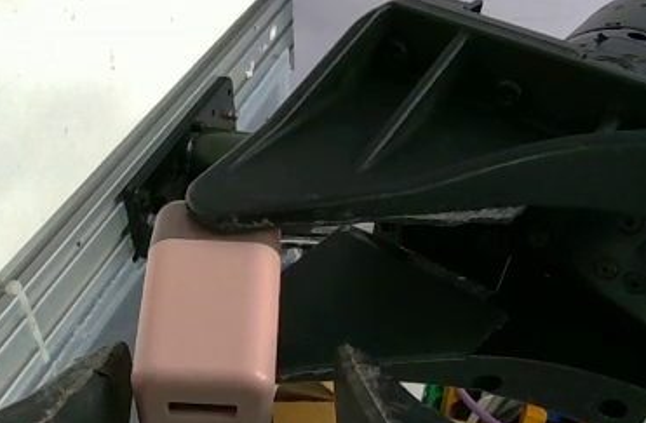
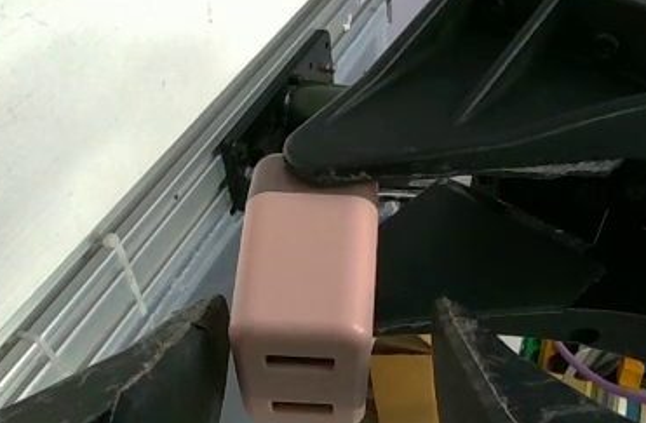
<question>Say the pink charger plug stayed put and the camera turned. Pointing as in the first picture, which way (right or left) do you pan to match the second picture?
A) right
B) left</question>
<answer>B) left</answer>
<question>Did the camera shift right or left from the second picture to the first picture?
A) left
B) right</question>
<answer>B) right</answer>
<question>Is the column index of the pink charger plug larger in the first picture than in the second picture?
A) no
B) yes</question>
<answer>A) no</answer>
